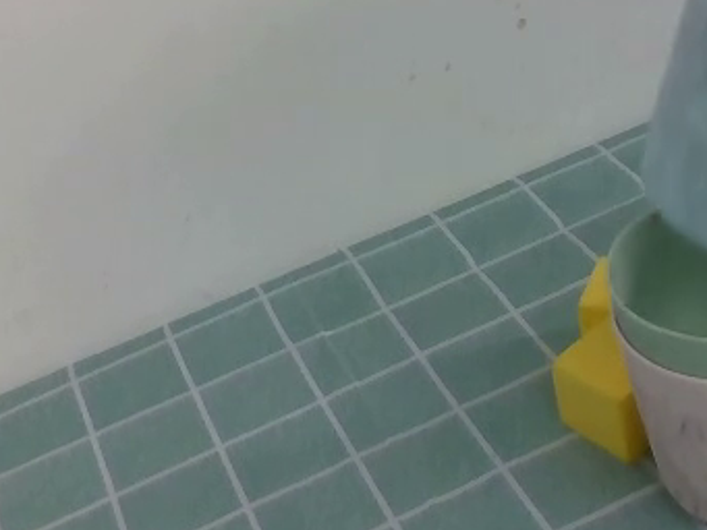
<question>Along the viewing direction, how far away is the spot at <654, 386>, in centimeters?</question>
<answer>About 42.8 centimeters.</answer>
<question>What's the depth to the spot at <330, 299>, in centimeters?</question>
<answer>About 63.8 centimeters.</answer>
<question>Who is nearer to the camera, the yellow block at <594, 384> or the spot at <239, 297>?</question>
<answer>The yellow block at <594, 384>.</answer>
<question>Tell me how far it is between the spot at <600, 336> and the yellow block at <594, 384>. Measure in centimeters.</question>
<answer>About 2.5 centimeters.</answer>
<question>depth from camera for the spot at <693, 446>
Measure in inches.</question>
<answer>About 17.3 inches.</answer>
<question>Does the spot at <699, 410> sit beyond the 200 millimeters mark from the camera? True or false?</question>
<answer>True.</answer>
